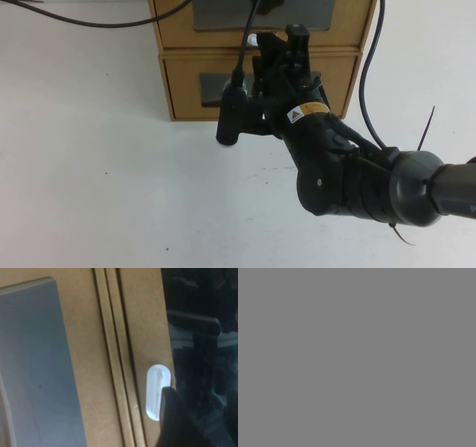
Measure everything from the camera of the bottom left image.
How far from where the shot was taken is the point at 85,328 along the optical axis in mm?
164

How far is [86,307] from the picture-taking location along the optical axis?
16.2 centimetres

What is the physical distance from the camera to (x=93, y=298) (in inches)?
6.30

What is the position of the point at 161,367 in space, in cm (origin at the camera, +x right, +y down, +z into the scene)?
(3.2, 0.5, 15.8)

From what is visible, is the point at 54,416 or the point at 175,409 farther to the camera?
the point at 54,416

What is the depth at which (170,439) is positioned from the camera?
68 mm

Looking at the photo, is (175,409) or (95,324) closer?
(175,409)

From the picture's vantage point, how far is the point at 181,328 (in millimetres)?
159

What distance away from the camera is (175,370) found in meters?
0.162

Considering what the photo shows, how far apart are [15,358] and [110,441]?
0.317 feet

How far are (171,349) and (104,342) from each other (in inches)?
1.87

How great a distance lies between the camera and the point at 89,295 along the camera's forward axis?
0.526 feet

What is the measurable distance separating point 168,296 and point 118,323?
0.131 feet

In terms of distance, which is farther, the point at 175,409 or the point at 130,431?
the point at 130,431

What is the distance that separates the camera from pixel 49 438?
0.179m

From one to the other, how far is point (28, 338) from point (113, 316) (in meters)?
0.068

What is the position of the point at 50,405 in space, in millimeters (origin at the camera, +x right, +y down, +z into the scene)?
(-51, 35, 176)

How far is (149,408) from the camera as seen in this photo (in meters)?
0.161

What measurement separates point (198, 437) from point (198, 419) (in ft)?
0.332

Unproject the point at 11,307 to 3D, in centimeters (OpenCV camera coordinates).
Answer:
(-7.8, -4.0, 17.0)

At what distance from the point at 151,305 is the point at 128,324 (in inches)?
0.80
